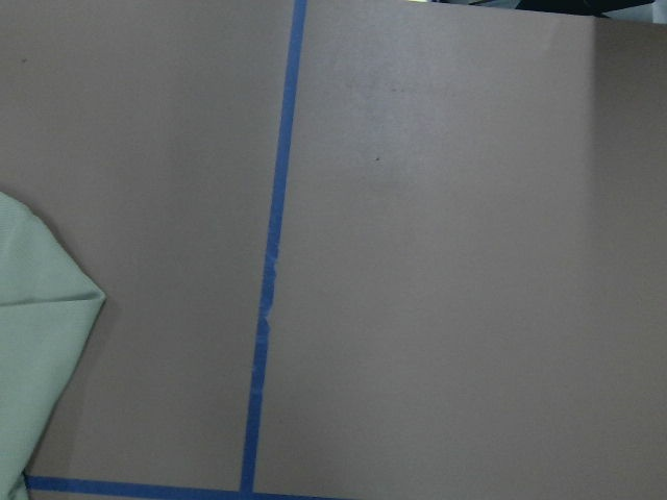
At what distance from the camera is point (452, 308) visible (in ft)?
1.231

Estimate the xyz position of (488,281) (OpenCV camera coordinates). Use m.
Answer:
(0.120, 0.026, 0.378)

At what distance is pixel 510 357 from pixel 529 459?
78mm

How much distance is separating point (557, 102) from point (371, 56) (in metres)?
0.156

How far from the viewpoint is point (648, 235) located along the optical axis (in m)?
0.385

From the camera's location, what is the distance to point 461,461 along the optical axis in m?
0.365

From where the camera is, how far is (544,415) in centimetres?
37.0

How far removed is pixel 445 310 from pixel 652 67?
0.269 meters

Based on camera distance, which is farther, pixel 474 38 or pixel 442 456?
pixel 474 38

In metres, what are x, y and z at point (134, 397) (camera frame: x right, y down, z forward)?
(-0.150, 0.112, 0.362)

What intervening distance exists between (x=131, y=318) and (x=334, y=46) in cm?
26.8

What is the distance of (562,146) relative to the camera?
39.0 centimetres

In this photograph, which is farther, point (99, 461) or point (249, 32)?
point (249, 32)

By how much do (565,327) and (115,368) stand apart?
1.139 feet

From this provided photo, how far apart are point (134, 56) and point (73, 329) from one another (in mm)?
220

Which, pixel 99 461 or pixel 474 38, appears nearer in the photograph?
pixel 99 461

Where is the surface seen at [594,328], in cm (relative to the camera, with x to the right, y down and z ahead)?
(20.3, 6.3, 37.7)

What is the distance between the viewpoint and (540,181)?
387 millimetres

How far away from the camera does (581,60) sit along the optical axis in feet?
1.303

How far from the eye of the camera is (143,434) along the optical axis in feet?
1.178

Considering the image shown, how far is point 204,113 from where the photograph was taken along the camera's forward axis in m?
0.384
